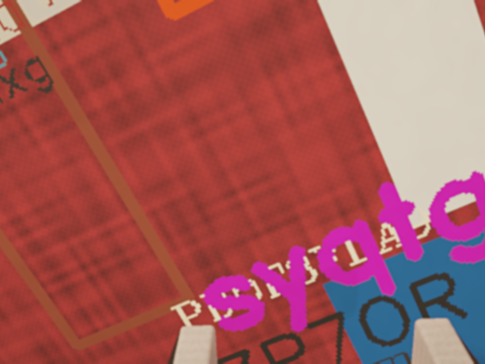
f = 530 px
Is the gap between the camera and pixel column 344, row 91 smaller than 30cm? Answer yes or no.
Yes.

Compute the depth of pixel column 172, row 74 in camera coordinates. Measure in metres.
About 0.123m.

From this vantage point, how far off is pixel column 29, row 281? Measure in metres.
The depth is 0.144m.

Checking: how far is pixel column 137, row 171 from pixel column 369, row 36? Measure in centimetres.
It's about 6.4cm.

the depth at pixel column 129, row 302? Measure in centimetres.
That's 14.5cm.

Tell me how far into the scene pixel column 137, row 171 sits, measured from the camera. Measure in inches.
Close to 5.2in.

